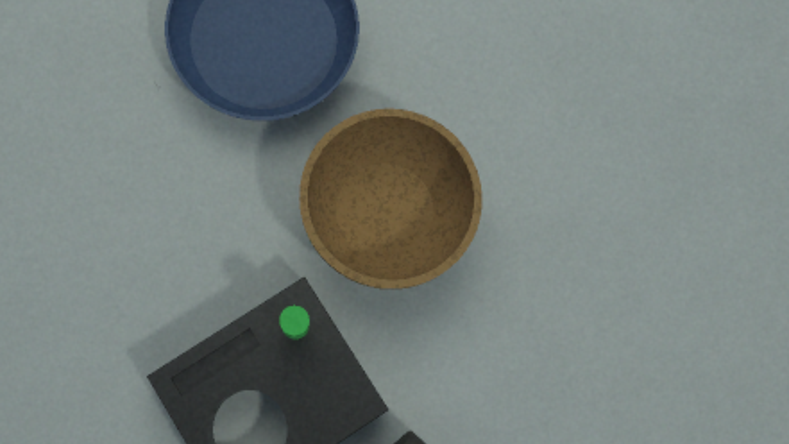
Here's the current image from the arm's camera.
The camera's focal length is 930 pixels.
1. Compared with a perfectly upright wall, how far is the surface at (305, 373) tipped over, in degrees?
90 deg
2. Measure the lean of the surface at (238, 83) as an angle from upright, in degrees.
90 deg
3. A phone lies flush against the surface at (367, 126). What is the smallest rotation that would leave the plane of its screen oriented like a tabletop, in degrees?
79 deg
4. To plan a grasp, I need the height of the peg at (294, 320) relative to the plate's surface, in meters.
0.031 m
